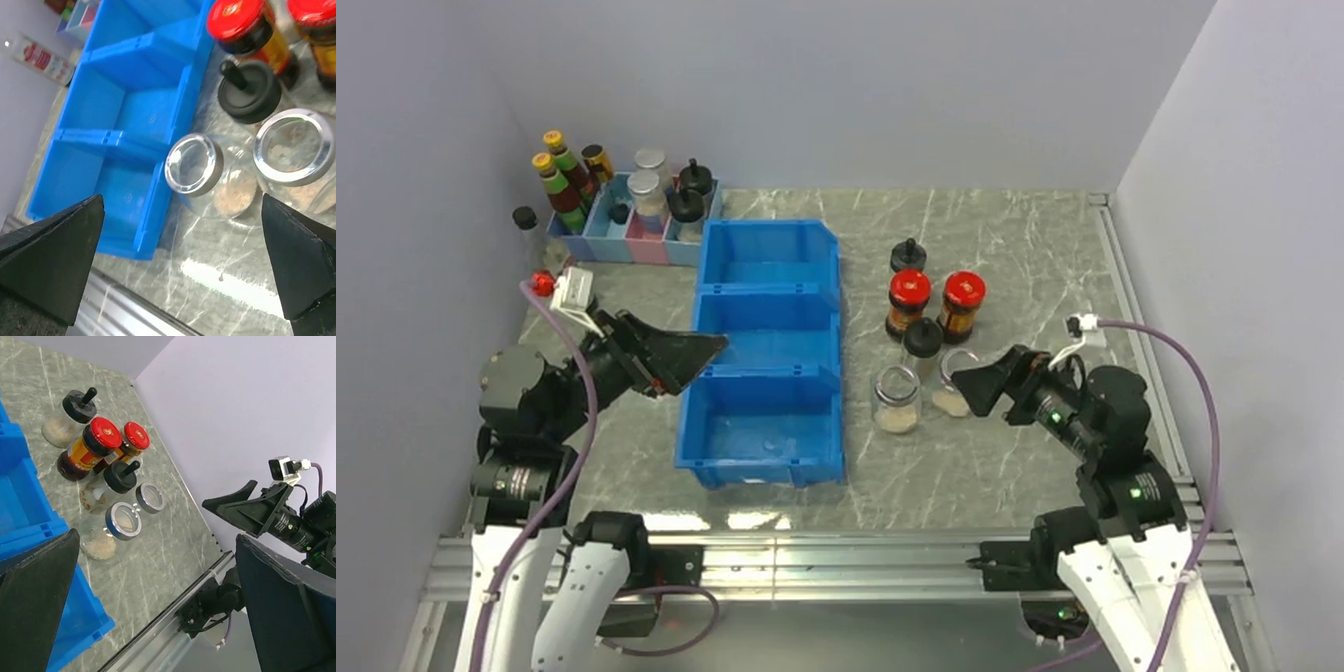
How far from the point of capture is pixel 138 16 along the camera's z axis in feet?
1.897

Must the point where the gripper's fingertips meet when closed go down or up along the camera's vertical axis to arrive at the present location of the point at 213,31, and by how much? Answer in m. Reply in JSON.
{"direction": "up", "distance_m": 0.160}

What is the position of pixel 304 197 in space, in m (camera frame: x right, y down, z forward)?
(0.120, 0.026, 0.232)

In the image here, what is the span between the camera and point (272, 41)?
0.931 ft

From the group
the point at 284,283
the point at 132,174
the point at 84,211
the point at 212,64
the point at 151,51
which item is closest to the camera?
the point at 284,283

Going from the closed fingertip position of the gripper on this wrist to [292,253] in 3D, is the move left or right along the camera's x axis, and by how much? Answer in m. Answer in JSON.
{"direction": "right", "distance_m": 0.038}

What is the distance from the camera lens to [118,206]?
51.2 centimetres

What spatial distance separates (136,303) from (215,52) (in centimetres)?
42.4

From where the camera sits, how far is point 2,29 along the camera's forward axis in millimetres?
653

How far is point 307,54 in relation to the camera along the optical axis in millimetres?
349

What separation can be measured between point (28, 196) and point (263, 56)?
713 millimetres

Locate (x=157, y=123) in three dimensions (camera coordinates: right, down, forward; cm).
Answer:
(-1.9, -8.1, 50.6)

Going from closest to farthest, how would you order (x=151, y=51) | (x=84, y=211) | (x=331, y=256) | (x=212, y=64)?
1. (x=331, y=256)
2. (x=84, y=211)
3. (x=151, y=51)
4. (x=212, y=64)

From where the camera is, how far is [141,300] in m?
0.420

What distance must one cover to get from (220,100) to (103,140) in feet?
0.626

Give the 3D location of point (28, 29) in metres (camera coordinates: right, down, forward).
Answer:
(-0.386, -0.385, 0.791)

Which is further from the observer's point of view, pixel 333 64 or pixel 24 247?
pixel 333 64

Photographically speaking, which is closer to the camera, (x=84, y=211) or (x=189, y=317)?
(x=84, y=211)

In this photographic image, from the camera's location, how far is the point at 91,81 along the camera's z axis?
1.783 ft

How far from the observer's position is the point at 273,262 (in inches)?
4.82

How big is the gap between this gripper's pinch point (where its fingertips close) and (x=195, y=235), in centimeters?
25.4

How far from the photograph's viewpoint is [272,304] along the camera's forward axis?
0.972 feet

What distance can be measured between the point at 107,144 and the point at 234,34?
8.65 inches

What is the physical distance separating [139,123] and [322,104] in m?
0.329

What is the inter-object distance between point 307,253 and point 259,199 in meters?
0.265

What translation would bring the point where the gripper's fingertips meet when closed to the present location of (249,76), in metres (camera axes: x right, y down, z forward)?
(0.073, -0.108, 0.117)

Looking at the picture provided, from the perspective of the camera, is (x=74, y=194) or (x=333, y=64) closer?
(x=333, y=64)
